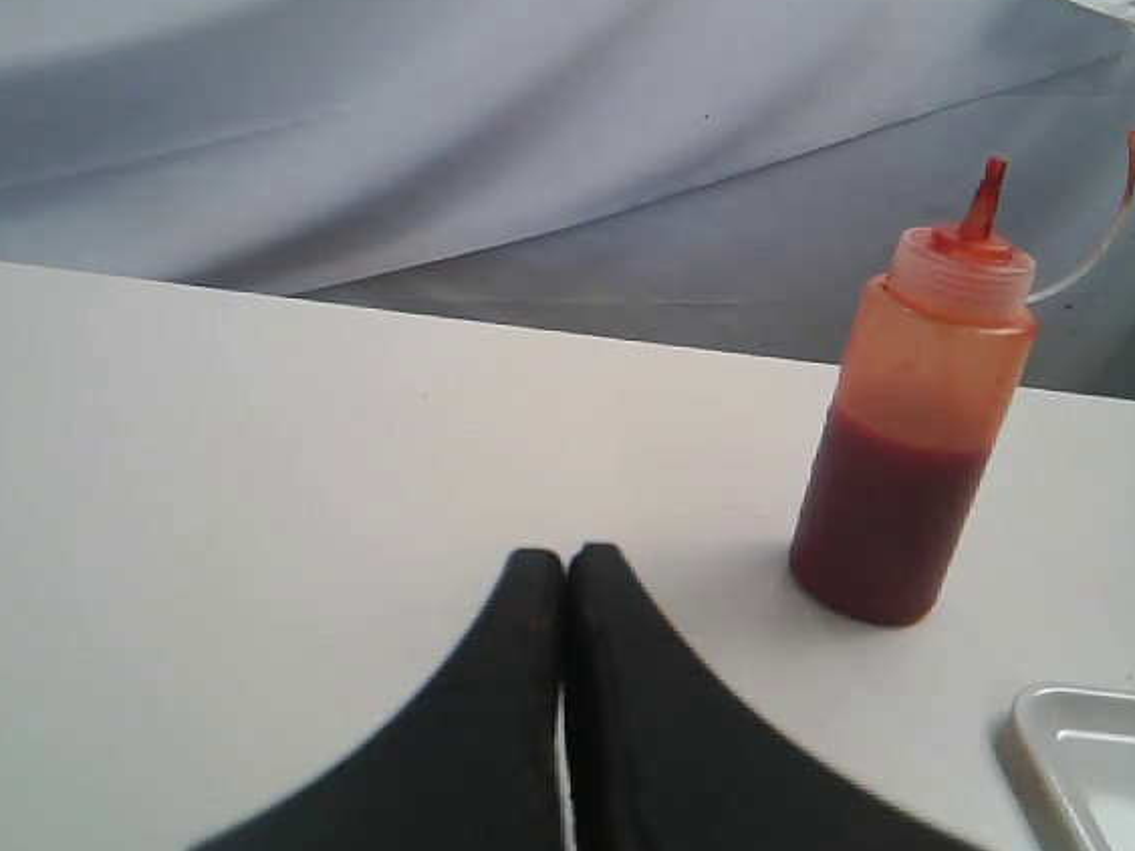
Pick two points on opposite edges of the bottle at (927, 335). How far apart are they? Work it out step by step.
Actual size ~ 6.9 cm
Edge pixels: (861, 303), (1018, 380)
Size in the image = sqrt((1018 - 861)**2 + (380 - 303)**2) = 175 px
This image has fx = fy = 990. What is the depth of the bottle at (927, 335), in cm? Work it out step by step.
Distance from the camera = focal length * actual size / size in the image = 990 * 6.9 / 175 = 39.0 cm
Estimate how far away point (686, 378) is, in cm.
66.4
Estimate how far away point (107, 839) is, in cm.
31.0
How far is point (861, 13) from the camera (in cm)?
112.1
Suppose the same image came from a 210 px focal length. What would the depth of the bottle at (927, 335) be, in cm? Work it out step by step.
Distance from the camera = focal length * actual size / size in the image = 210 * 6.9 / 175 = 8.3 cm
